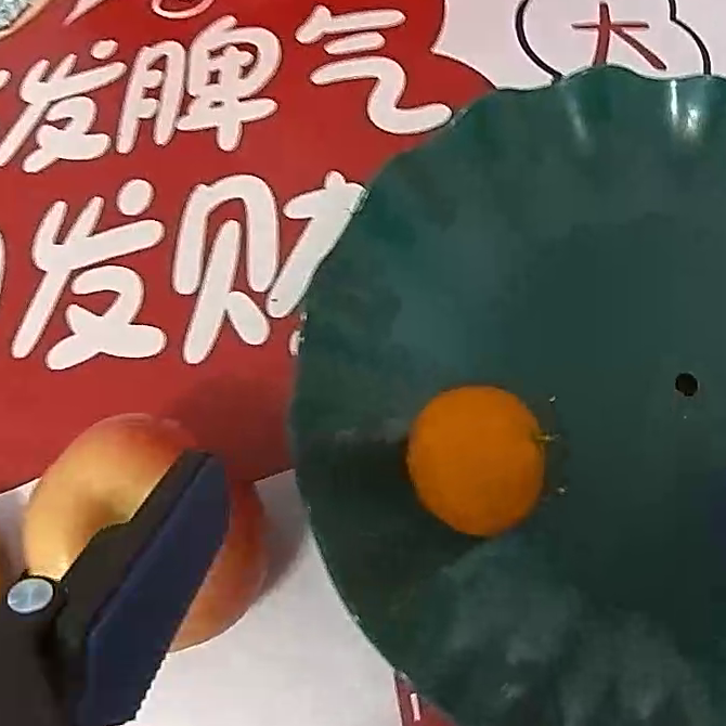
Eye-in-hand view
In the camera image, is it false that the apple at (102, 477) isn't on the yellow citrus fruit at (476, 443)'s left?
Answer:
yes
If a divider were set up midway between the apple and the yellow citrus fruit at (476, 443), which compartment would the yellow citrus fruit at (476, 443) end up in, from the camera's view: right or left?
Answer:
right
